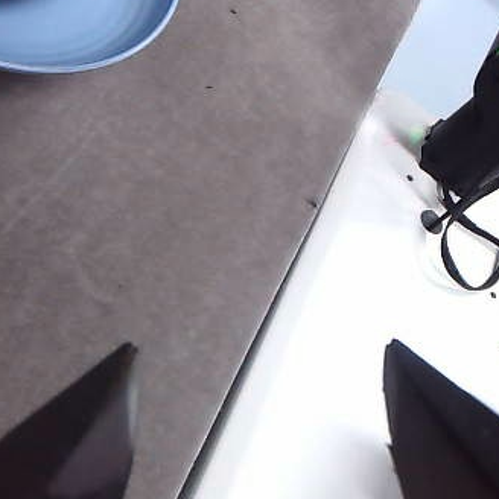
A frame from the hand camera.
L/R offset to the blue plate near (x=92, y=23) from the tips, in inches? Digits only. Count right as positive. -4.4
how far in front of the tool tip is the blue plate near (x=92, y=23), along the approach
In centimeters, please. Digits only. 34.6
